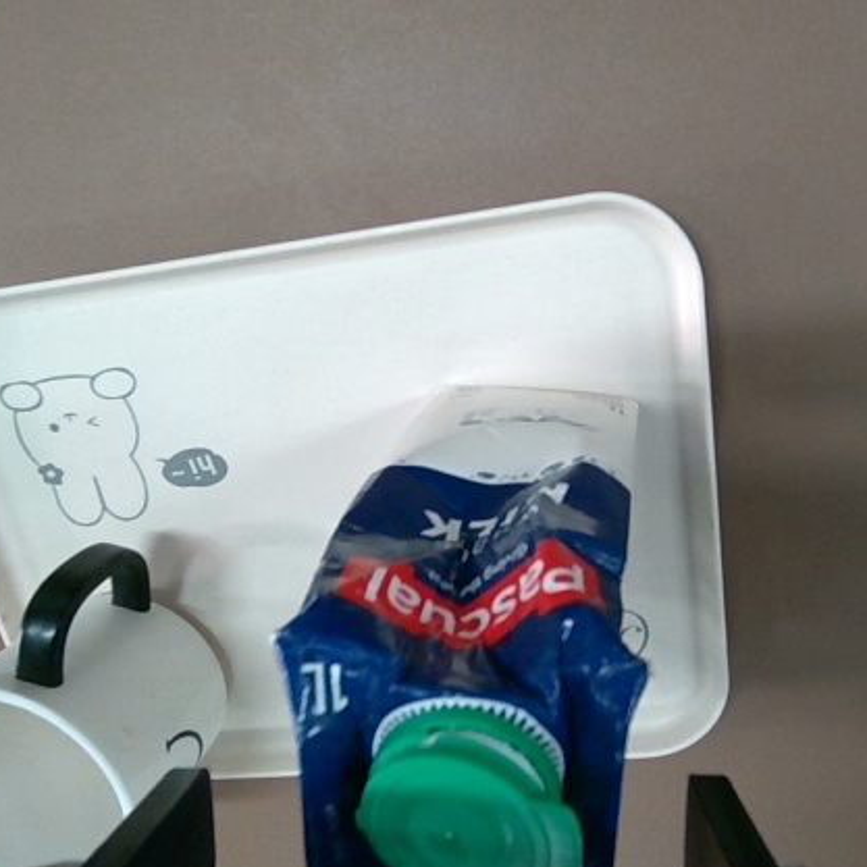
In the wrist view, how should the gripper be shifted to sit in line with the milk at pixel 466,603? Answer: Right by 2 mm and up by 42 mm.
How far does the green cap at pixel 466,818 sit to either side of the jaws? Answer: Right by 4 mm.
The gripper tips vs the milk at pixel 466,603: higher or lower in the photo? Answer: Lower.
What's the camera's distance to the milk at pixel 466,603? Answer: 153 mm.
